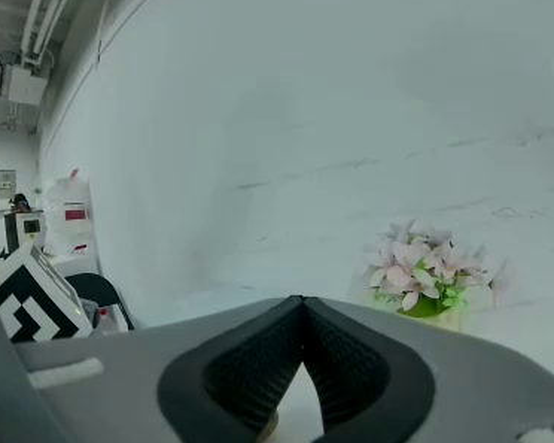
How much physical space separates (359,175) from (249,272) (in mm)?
354

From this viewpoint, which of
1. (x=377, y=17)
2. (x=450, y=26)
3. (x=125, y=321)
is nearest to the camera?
(x=450, y=26)

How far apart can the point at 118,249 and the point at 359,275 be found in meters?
1.103

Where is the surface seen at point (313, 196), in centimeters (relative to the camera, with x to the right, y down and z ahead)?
(7.4, -5.1, 45.0)

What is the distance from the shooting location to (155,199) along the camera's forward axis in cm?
75.7

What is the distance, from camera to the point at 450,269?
0.235 m

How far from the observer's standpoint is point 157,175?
736 mm

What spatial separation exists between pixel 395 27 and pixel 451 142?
25.3cm

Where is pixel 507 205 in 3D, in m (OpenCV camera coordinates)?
(0.377, -0.015, 0.262)

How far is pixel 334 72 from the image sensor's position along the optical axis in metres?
0.383

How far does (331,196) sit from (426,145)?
201 millimetres

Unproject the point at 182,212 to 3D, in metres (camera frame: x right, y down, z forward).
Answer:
(-0.293, -0.023, 0.682)

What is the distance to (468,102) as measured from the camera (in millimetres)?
268

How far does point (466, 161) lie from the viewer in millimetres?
289

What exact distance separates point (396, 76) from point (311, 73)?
0.176 m

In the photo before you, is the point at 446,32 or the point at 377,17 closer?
the point at 446,32

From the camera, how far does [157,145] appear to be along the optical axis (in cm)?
72.0

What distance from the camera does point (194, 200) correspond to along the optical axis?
0.645 m

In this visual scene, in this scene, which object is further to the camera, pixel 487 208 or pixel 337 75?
pixel 337 75

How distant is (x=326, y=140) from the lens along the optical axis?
0.417 meters

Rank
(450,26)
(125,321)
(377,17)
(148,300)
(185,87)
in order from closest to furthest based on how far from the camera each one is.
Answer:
(450,26), (377,17), (185,87), (148,300), (125,321)

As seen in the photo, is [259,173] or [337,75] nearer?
[337,75]

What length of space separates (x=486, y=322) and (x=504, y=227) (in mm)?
181
